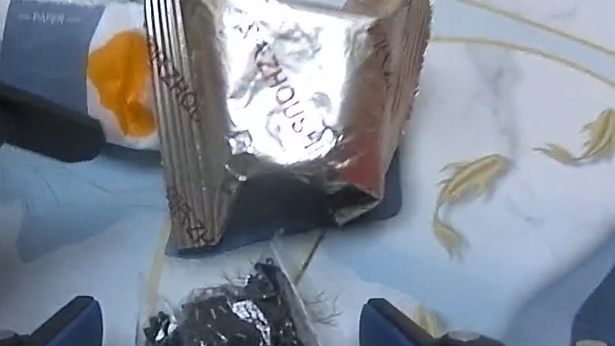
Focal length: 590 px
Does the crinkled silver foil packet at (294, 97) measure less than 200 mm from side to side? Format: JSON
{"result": true}
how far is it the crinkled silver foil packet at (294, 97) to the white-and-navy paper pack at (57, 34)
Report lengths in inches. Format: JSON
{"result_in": 3.6}
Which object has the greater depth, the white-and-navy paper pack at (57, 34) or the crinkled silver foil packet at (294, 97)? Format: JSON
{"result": "white-and-navy paper pack"}
